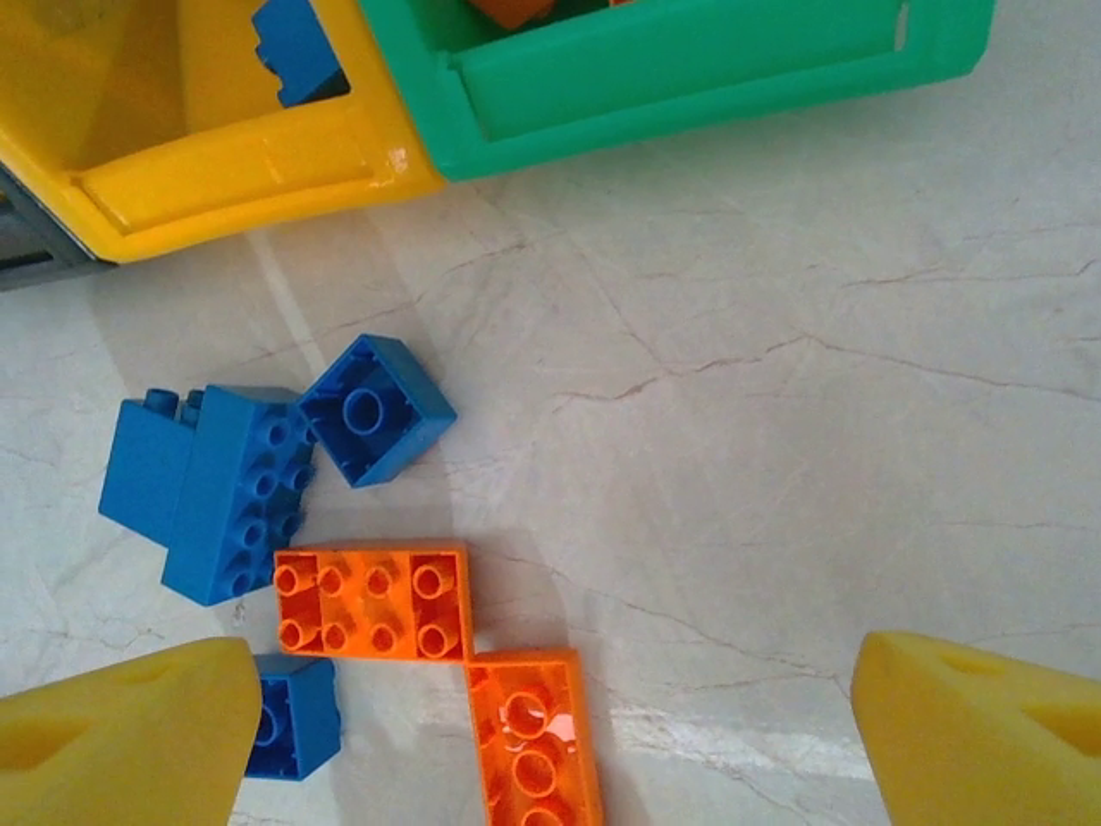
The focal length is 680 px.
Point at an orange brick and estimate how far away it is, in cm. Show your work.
Position in the image: (365, 601)
Edge pixels: (373, 544), (373, 658)
Span in the image = 658 - 544 = 114 px
Real span ~ 3.1 cm
Depth = focal length * real span / span in the image = 680 * 3.1 / 114 = 18.5 cm
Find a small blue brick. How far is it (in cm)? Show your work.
Position in the image: (375, 412)
Edge pixels: (324, 448), (424, 370)
Span in the image = sqrt((424 - 324)**2 + (448 - 370)**2) = 127 px
Real span ~ 3.6 cm
Depth = focal length * real span / span in the image = 680 * 3.6 / 127 = 19.3 cm
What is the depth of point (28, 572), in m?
0.272
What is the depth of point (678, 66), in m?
0.143
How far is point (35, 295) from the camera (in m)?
0.269
